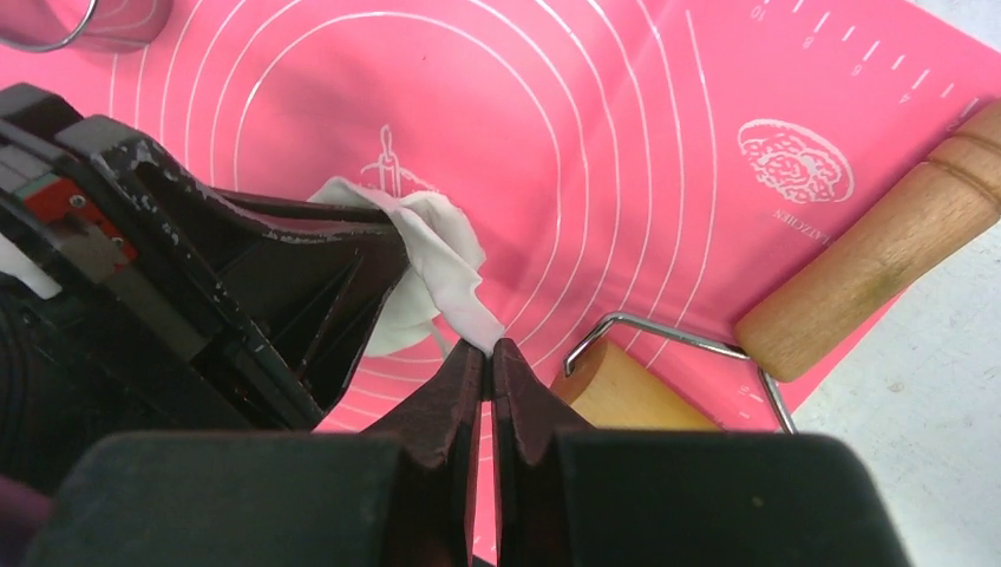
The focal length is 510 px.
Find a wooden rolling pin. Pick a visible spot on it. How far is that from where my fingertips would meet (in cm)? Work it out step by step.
Where the fingertips would meet: at (486, 345), depth ≈ 14.9 cm
Wooden rolling pin: at (940, 207), depth ≈ 16.1 cm
Forward = object depth - fingertip depth = 16.1 - 14.9 = 1.2 cm
Right of the fingertips ≈ 14.4 cm
Down from the fingertips ≈ -4.2 cm
Total distance = √(forward² + right² + down²) = √(1.2² + 14.4² + (-4.2)²) = 15.0 cm
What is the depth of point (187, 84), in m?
0.215
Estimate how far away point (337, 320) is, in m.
0.172
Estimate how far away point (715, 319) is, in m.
0.212
